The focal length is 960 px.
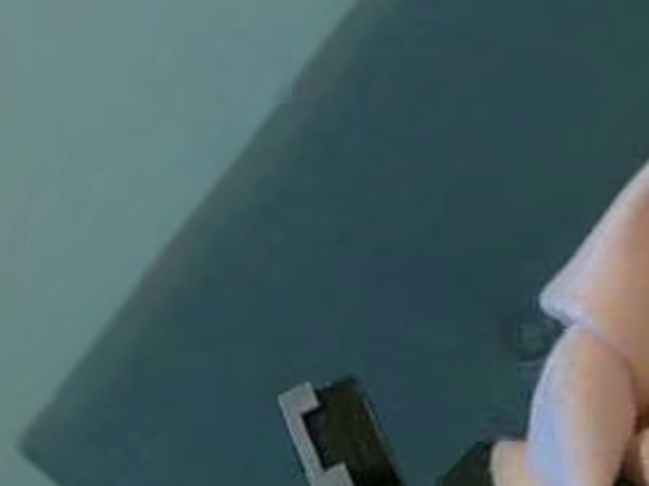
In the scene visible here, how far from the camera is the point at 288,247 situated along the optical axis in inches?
23.03

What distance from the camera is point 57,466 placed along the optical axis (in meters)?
0.583

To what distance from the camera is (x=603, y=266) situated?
90 mm

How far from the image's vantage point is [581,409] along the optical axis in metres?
0.077

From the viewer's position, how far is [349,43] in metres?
0.605
